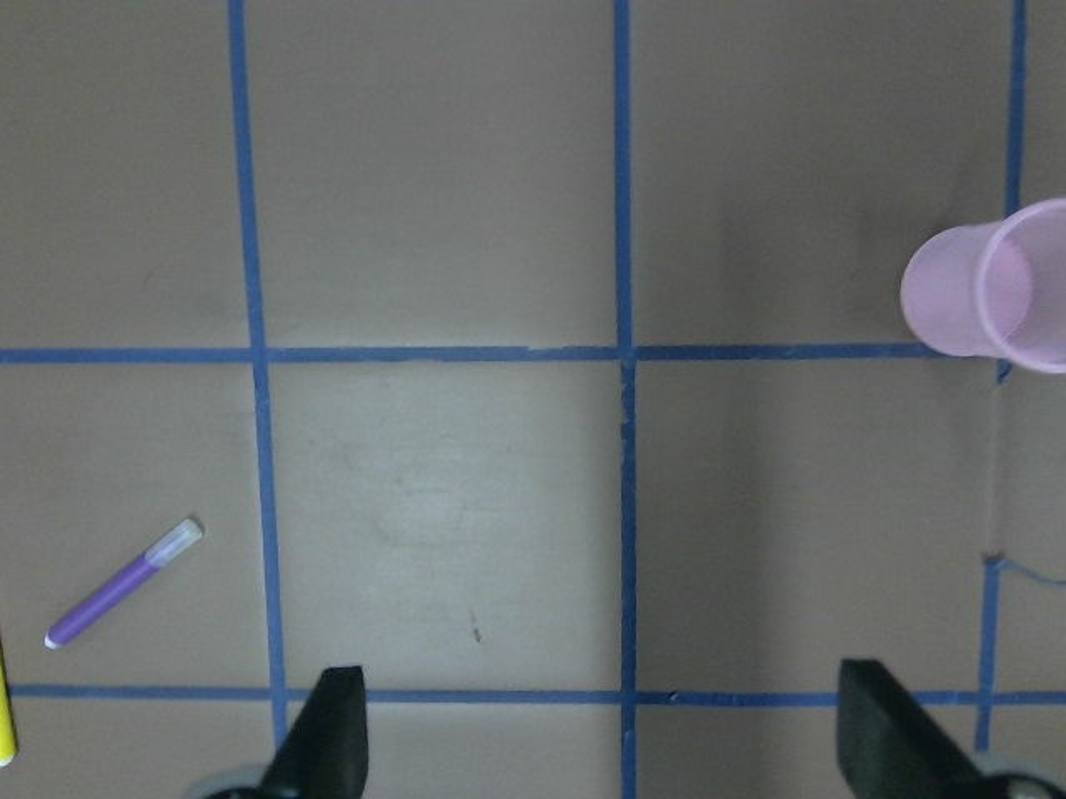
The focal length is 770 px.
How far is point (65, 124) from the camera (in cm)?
48.9
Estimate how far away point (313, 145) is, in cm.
48.8
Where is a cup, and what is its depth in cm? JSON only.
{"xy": [956, 307], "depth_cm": 41.9}
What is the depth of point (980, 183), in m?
0.482
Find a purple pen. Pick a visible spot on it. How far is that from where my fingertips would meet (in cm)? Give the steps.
Where the fingertips would meet: pixel (597, 679), depth ≈ 16.0 cm
Purple pen: pixel (187, 533), depth ≈ 51.8 cm
Forward = object depth - fingertip depth = 51.8 - 16.0 = 35.8 cm
Right of the fingertips ≈ -24.7 cm
Down from the fingertips ≈ 3.0 cm
Total distance = √(forward² + right² + down²) = √(35.8² + (-24.7)² + 3.0²) = 43.6 cm
